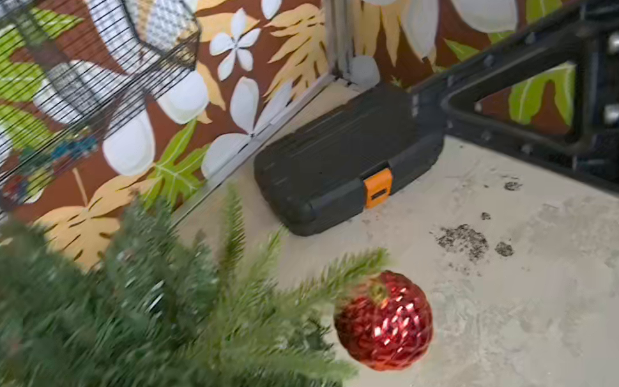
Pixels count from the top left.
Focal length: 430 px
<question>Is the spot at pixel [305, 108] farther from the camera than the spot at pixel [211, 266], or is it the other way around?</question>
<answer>spot at pixel [305, 108]</answer>
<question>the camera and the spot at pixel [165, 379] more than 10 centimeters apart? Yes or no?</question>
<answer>Yes</answer>
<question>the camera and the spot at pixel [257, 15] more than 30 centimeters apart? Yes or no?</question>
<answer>Yes</answer>
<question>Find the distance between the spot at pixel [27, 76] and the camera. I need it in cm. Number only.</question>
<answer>42.6</answer>
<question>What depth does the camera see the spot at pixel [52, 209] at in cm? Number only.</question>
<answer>52.0</answer>
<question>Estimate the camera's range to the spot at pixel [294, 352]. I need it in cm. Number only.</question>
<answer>25.0</answer>
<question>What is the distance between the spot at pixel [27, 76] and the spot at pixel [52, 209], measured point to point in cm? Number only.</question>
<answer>17.5</answer>
